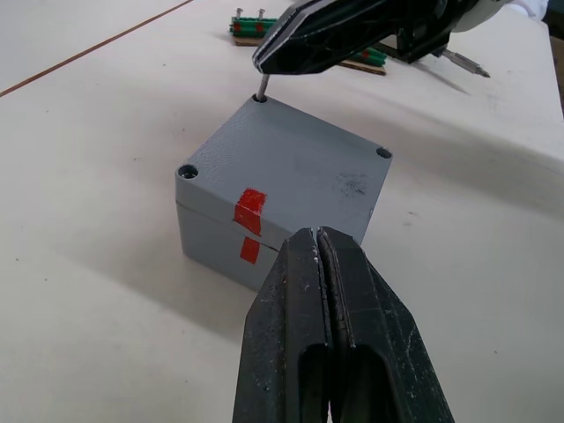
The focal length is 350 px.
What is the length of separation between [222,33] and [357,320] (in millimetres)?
317

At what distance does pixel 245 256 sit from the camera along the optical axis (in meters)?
0.149

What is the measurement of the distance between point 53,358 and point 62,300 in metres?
0.024

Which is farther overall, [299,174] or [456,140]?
[456,140]

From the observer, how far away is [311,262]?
7.4cm

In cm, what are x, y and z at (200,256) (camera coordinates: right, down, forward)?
(-3.9, 2.3, 16.6)

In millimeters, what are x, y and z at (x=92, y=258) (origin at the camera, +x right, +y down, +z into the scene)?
(-88, 23, 161)

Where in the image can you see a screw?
[263, 85]

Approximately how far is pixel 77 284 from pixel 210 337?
64mm

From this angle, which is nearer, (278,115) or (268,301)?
(268,301)

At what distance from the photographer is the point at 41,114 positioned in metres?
0.210

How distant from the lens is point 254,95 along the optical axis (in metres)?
0.172

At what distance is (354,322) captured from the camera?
0.198ft

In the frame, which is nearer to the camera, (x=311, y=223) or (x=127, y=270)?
(x=311, y=223)

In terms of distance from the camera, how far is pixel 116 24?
0.947 feet

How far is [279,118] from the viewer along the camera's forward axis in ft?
0.543

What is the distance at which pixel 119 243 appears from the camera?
16.8 cm

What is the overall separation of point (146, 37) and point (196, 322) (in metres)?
0.246
